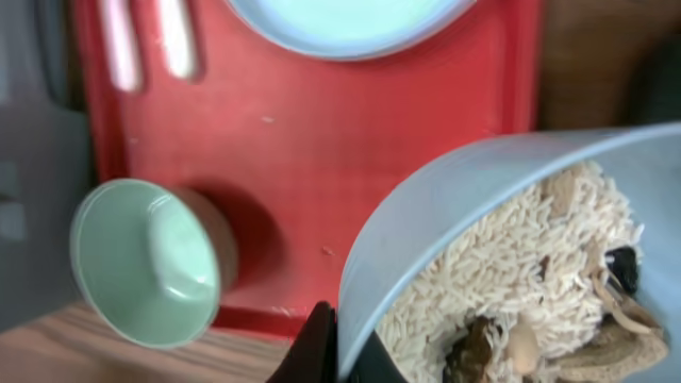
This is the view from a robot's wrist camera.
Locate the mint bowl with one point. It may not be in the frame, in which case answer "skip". (149, 266)
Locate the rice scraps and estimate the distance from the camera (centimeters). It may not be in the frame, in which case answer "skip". (500, 287), 11.9 cm
